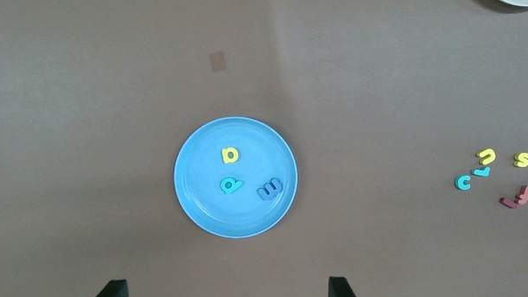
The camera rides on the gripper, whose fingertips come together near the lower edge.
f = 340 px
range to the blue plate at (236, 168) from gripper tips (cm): 39.9
